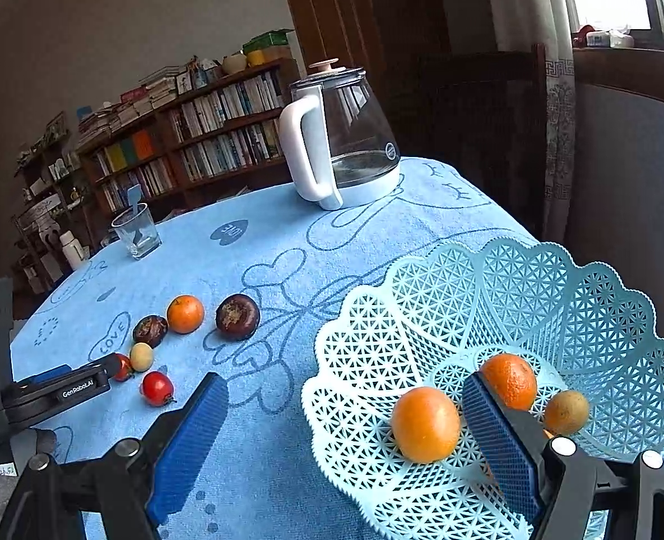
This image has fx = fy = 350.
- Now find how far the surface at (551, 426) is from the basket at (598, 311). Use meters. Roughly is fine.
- 0.09 m
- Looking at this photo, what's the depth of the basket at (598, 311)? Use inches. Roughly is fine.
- The camera is 7 in from the basket at (598, 311).
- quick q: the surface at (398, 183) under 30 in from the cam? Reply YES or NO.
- YES
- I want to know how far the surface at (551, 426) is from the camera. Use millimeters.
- I'd say 149 mm.
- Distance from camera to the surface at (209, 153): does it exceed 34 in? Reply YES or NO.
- YES
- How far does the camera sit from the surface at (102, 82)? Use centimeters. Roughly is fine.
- About 173 cm.
